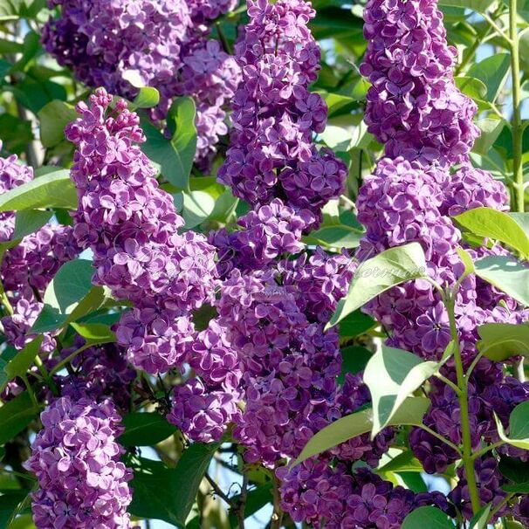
- What depth would a depth sensor at the camera report for the thin stem near [463, 409]? No need to be exact.
- 98 centimeters
- Depth-wise, how much farther is the spot at pixel [164, 154] than the green leaf near [360, 427]? No need to be exact.
- 33 centimeters
- How far is the spot at pixel [428, 79] from me, looking through this camera? No need to be exact.
- 106 centimeters
- Quick check: how far is the thin stem near [463, 409] from the green leaf near [360, 427]? No need to be exact.
- 6 centimeters
- From where this photo was taken, how far away is the spot at pixel [435, 437]? No need to be exact.
- 102 centimeters
- Can you estimate how far the spot at pixel [164, 154] is from the spot at pixel [84, 136]? No need to be exact.
- 26 centimeters
- Distance of the spot at pixel [84, 136] from the lens? No need to be exact.
- 104 centimeters
- What's the distance between the spot at pixel [435, 437] and the spot at pixel [428, 79]? No need to be exact.
- 21 centimeters
